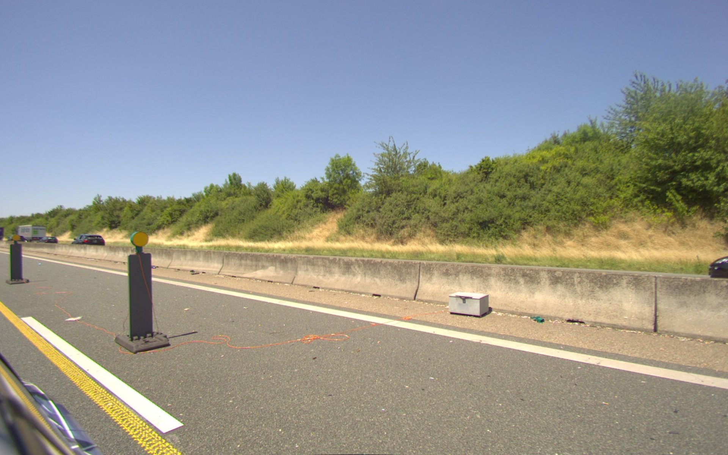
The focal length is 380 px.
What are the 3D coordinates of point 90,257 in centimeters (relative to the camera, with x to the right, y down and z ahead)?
(-1598, 180, 2258)

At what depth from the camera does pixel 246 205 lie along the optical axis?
55.3 m

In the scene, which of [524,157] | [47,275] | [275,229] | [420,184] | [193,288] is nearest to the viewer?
[193,288]

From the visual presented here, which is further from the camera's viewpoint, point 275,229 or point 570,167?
point 275,229

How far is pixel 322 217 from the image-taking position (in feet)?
148

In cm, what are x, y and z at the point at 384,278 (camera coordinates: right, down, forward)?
(60, 116, 864)

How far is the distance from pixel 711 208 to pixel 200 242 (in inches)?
2152

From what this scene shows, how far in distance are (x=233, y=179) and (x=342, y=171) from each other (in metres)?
38.9

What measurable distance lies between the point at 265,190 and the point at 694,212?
46.9m

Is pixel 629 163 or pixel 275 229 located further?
pixel 275 229

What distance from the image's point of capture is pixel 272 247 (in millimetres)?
40251

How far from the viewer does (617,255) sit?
20004 millimetres

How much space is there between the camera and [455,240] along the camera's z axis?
98.6 ft

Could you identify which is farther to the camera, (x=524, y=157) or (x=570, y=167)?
(x=524, y=157)

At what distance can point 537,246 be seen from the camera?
25.8 meters

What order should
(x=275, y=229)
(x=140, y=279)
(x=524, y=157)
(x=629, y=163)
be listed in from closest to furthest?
(x=140, y=279) → (x=629, y=163) → (x=524, y=157) → (x=275, y=229)

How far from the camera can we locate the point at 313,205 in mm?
46412

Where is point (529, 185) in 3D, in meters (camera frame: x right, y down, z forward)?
(13.34, -3.07, 29.51)

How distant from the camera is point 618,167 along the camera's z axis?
87.9ft

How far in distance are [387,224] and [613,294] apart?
29117 millimetres

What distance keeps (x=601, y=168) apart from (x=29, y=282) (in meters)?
32.4

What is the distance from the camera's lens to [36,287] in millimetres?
10886

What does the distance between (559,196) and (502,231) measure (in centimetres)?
454
